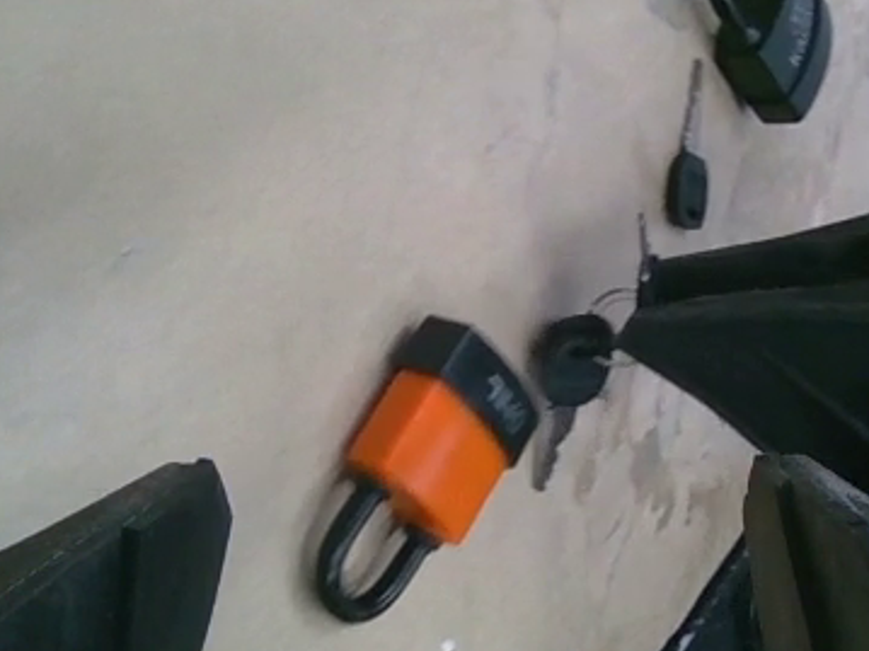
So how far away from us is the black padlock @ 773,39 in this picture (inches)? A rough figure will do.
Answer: 15 inches
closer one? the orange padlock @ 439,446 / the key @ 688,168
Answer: The orange padlock
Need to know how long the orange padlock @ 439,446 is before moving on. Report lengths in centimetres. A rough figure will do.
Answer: 7 centimetres
